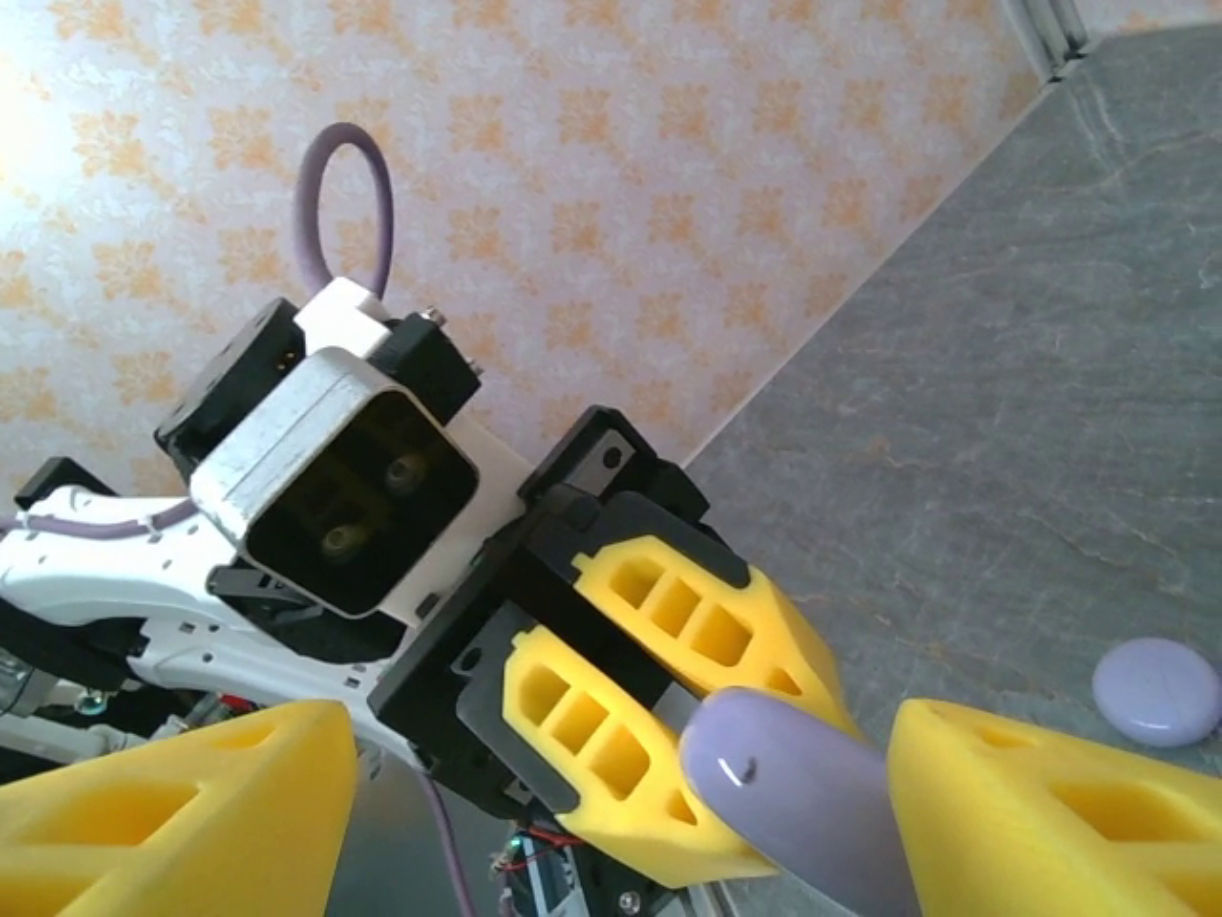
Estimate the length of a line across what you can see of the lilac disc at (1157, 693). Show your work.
Actual size ≈ 4.7 cm
Edge pixels: (1157, 639), (1157, 746)
Size in the image = 746 − 639 = 107 px
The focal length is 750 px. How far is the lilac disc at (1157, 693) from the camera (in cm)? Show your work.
Depth = focal length × actual size / size in the image = 750 × 4.7 / 107 = 32.9 cm
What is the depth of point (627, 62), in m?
0.655
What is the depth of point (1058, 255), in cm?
55.9
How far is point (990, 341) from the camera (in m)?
0.556
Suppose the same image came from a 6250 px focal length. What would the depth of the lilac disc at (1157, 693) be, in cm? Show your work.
Depth = focal length × actual size / size in the image = 6250 × 4.7 / 107 = 274.5 cm
